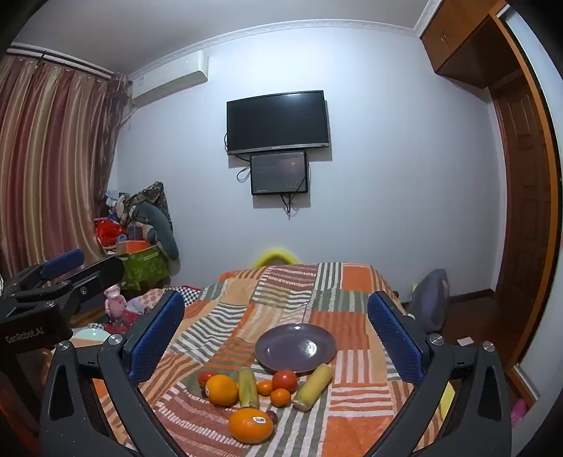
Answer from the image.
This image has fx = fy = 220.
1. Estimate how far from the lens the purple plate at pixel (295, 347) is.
48.1 cm
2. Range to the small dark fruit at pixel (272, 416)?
26.3 cm
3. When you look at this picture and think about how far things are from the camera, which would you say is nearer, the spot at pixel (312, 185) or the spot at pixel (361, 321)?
The spot at pixel (361, 321)
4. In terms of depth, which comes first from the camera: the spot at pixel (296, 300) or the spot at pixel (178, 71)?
The spot at pixel (296, 300)
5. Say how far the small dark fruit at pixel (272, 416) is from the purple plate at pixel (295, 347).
22.6 cm
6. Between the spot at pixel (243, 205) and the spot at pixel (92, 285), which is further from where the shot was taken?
The spot at pixel (243, 205)
